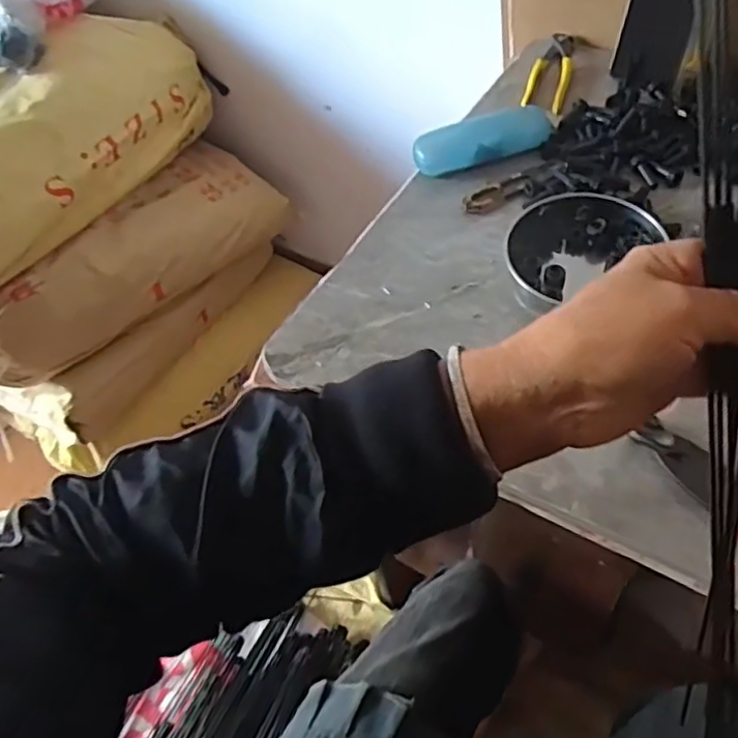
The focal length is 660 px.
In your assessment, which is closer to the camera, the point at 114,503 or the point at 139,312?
the point at 114,503

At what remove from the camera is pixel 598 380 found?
24.3 cm

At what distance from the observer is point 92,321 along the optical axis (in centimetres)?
117.9

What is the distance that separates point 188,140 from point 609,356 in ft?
4.09

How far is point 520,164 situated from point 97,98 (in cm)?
74.4

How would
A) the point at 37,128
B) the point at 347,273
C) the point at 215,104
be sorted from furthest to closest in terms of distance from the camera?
the point at 215,104 > the point at 37,128 > the point at 347,273

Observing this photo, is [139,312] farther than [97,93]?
Yes

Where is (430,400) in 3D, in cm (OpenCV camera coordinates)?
(2.5, 1.1, 26.4)

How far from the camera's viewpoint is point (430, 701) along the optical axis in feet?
1.91

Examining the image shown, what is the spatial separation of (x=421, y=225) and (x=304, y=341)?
17.1 centimetres

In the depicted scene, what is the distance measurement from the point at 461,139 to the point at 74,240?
0.71 metres

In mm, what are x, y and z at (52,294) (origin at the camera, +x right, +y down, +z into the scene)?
(-500, -125, 1109)

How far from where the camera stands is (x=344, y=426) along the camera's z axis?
267mm

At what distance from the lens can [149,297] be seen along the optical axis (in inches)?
48.45

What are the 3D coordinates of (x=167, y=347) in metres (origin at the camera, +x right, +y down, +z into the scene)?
(-0.389, -0.050, 1.347)

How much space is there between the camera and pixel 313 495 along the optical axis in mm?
262

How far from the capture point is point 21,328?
1.11 metres

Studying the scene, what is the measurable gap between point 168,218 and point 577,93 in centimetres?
78.4

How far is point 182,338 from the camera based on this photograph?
4.509ft

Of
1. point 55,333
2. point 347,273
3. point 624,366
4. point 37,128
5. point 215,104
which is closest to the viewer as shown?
point 624,366

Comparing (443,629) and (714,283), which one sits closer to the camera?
(714,283)

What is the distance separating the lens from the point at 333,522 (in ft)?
0.87

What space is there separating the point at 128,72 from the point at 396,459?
1.08 metres
